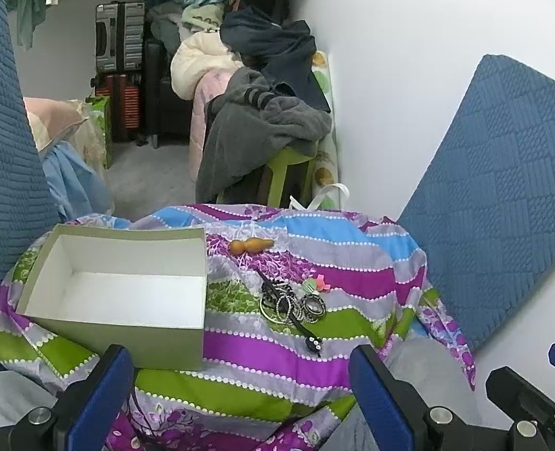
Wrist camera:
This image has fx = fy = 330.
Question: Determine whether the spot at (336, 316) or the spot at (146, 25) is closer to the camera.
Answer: spot at (336, 316)

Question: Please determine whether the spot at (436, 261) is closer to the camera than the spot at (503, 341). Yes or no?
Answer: no

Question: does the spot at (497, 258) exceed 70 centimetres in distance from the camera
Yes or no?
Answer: no

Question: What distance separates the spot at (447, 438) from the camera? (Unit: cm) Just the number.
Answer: 6.2

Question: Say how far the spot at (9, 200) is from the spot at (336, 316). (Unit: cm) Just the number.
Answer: 54.8

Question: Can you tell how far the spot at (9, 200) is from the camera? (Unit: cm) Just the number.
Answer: 35.9

